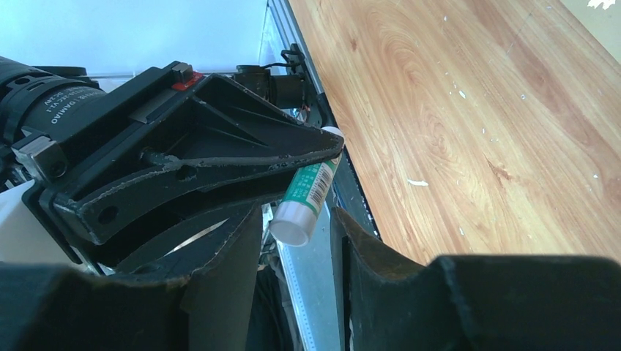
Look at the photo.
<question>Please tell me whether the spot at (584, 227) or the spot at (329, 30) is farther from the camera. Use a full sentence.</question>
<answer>Comparing the spot at (329, 30) and the spot at (584, 227), the more distant object is the spot at (329, 30).</answer>
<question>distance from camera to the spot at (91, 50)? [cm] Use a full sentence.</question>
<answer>The distance between the lens and the spot at (91, 50) is 72.8cm.</answer>
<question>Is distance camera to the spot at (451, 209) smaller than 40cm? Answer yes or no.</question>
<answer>Yes.</answer>
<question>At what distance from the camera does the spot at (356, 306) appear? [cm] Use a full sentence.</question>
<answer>From the viewpoint of this photo, the spot at (356, 306) is 6.8cm away.</answer>
